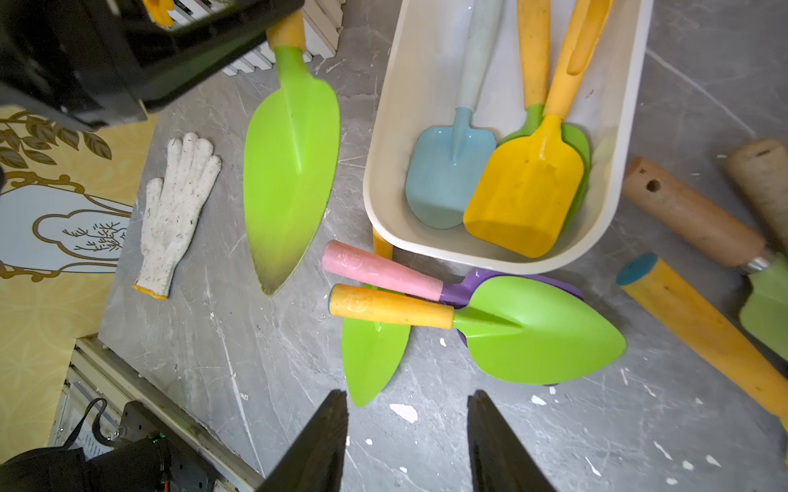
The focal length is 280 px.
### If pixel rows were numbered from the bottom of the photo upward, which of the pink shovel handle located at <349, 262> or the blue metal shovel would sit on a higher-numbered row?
the blue metal shovel

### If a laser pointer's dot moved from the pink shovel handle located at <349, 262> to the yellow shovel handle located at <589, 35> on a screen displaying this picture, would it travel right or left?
right

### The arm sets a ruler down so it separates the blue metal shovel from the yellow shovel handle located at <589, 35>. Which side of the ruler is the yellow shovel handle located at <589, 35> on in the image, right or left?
right

